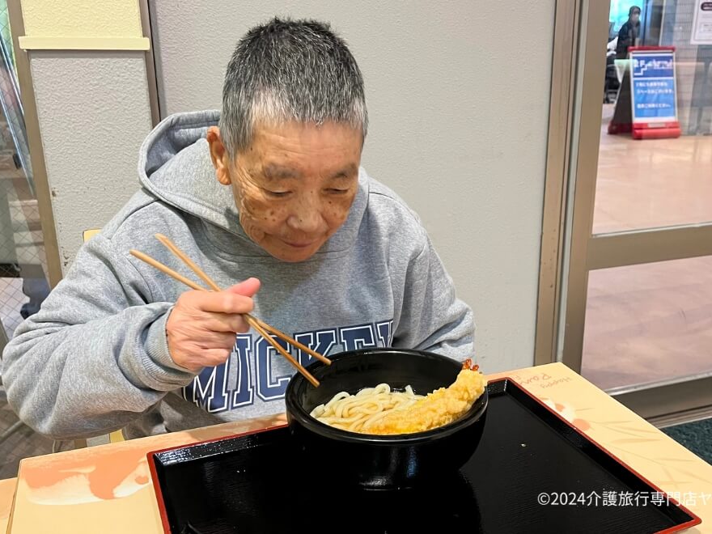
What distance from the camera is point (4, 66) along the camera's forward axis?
1744 millimetres

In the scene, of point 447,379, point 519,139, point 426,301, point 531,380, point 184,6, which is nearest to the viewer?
point 447,379

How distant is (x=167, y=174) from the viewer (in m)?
1.22

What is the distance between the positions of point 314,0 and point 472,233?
949 mm

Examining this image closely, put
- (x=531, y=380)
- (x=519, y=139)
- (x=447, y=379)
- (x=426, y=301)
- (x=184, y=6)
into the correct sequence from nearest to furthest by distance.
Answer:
(x=447, y=379) < (x=531, y=380) < (x=426, y=301) < (x=184, y=6) < (x=519, y=139)

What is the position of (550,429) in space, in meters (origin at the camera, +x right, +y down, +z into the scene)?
(0.29, 0.24, 0.93)

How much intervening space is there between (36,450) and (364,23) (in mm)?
1749

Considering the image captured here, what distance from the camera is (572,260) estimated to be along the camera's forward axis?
2.37 metres

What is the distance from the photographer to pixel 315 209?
988mm

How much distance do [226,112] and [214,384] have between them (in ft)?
1.62

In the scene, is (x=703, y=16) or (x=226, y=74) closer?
(x=226, y=74)

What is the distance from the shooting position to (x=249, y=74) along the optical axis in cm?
95

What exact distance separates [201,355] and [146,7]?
119 cm

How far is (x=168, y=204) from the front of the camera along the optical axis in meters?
1.18

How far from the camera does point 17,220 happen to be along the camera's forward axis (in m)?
1.88

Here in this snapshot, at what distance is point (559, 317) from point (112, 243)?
185cm

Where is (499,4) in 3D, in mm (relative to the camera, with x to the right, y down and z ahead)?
(466, -853, 2055)

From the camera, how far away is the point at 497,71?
2.12 metres

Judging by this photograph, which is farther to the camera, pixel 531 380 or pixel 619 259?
pixel 619 259

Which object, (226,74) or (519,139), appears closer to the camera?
(226,74)

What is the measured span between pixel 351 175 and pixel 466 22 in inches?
50.5

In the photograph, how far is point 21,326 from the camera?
1049mm

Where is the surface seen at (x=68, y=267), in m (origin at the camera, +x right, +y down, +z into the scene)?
(-0.81, 0.00, 1.77)
